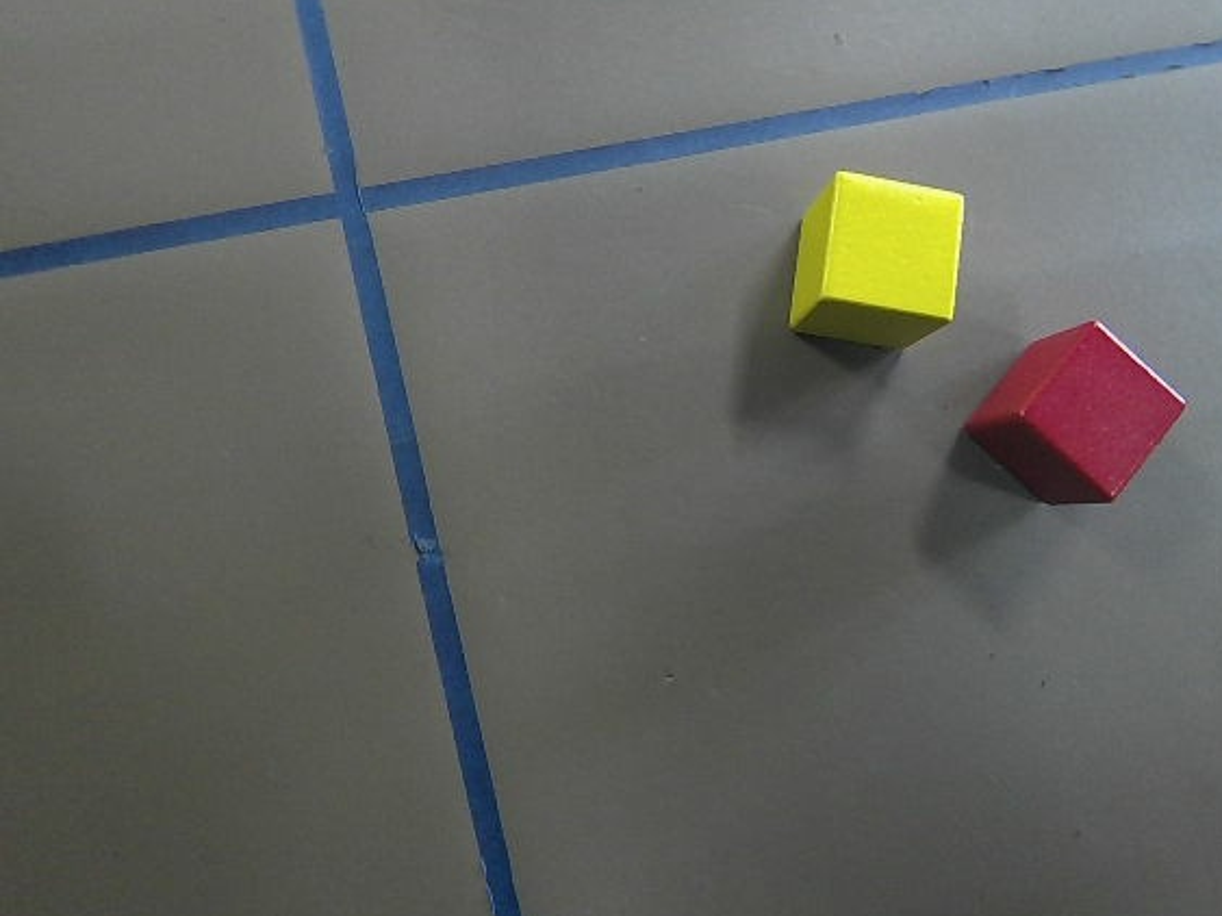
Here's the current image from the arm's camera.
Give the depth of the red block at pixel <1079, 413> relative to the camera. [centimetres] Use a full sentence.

The red block at pixel <1079, 413> sits 36.6 centimetres from the camera.

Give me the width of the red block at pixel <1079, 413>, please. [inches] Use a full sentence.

The real width of the red block at pixel <1079, 413> is roughly 2.6 inches.

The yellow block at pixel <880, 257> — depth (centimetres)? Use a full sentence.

Relative to the camera, the yellow block at pixel <880, 257> sits at a depth of 36.1 centimetres.

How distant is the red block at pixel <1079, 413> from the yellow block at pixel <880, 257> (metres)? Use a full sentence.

distance from the yellow block at pixel <880, 257> to the red block at pixel <1079, 413> is roughly 0.092 metres

